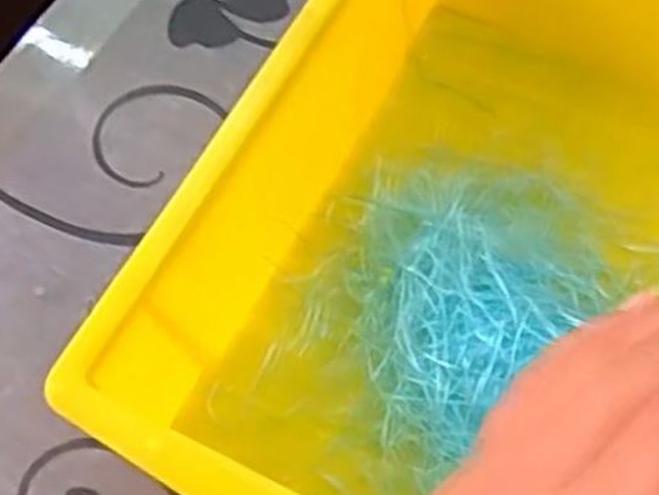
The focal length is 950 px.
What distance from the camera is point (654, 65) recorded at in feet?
1.201

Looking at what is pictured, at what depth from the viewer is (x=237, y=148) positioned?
322mm

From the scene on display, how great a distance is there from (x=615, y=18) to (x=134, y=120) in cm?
20.7

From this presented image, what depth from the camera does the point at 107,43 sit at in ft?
1.458

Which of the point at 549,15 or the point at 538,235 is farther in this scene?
the point at 549,15

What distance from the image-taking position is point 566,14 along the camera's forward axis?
38.0 centimetres

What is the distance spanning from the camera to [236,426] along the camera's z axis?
347mm

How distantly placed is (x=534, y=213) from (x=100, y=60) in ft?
0.679

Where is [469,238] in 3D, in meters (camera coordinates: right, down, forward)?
(0.050, -0.003, 0.332)

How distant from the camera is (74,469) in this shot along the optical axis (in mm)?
358

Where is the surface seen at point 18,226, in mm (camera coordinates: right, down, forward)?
(-123, -8, 404)

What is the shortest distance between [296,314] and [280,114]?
76 mm

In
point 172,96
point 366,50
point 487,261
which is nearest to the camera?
point 487,261

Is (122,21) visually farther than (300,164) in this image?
Yes

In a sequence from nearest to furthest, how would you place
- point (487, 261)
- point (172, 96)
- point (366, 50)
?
1. point (487, 261)
2. point (366, 50)
3. point (172, 96)

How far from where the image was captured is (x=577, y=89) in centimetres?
38.4

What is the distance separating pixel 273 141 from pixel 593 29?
14.0cm

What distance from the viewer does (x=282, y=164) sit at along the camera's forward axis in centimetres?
34.8

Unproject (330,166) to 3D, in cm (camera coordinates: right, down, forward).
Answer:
(0.2, -3.2, 38.0)

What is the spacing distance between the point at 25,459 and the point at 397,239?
15.8 cm

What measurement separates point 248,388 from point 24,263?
11.0 cm

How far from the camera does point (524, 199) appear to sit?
0.363 meters
